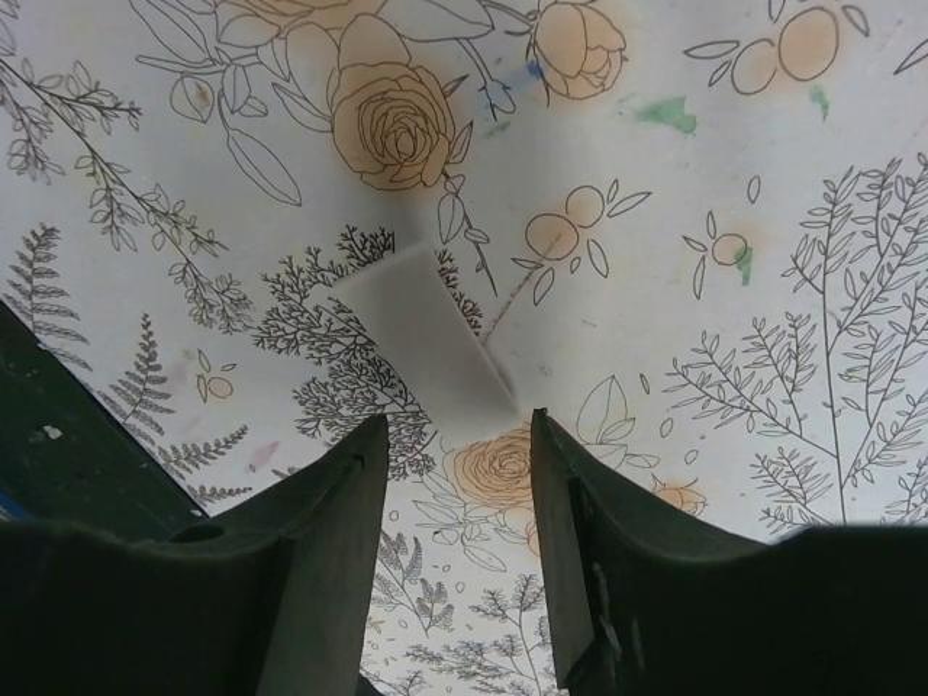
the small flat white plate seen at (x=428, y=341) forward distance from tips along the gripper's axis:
0.018 m
